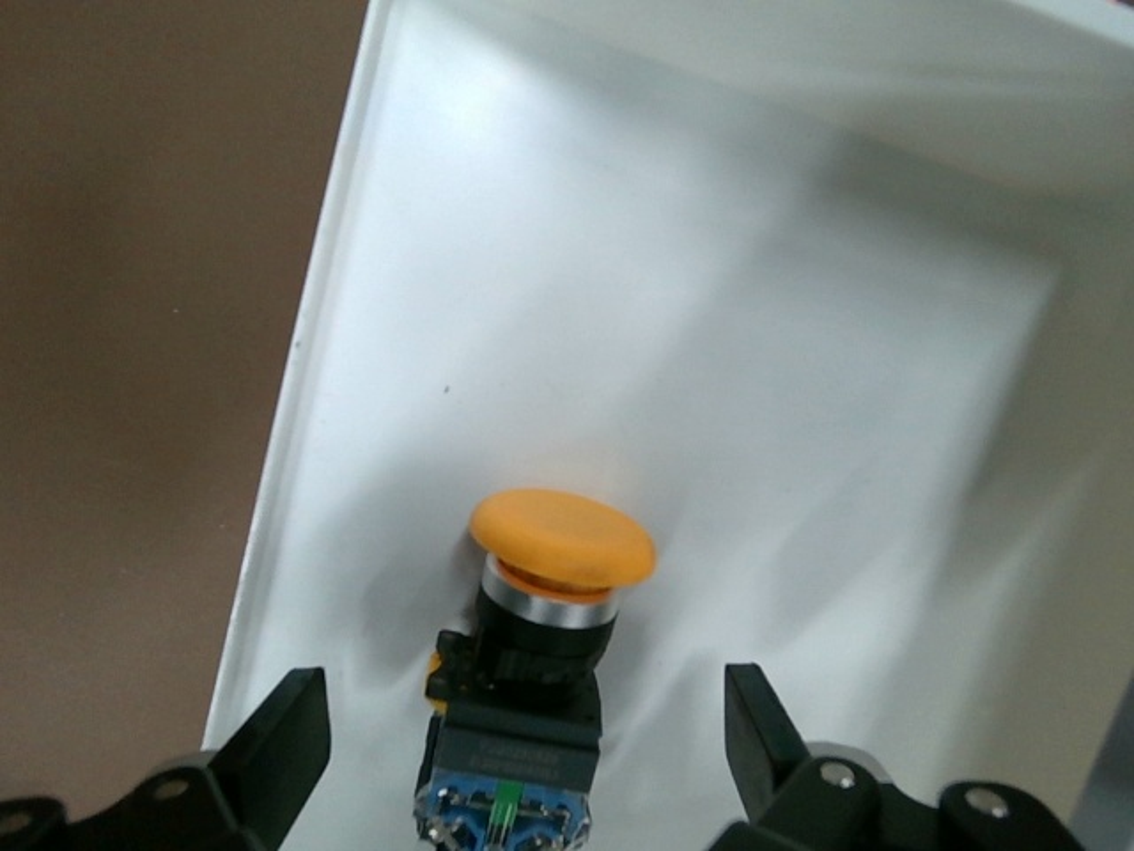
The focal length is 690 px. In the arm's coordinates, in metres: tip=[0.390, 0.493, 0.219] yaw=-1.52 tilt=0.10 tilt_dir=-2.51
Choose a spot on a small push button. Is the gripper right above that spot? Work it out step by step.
Small push button: at (532, 665)
Spot straight below the gripper: (525, 622)
Error right in the image ≈ 0.002 m
Error up in the image ≈ -0.013 m
Image right, in the arm's axes = (cos(yaw), sin(yaw)) = (cos(-1.52), sin(-1.52)) = (0.051, -0.999)
Image up, in the arm's axes = (-sin(yaw), cos(yaw)) = (0.999, 0.051)
Move = error right * image right + error up * image up = 0.002 * (0.051, -0.999) + (-0.013) * (0.999, 0.051) = (-0.013, -0.003) m
Target = tip + move = (0.390, 0.493) + (-0.013, -0.003) = (0.377, 0.490) m
Distance to move = sqrt((-0.013)^2 + (-0.003)^2) = 0.013 m
Lined up (within 0.02 m)? 0.013 < 0.02, so yes
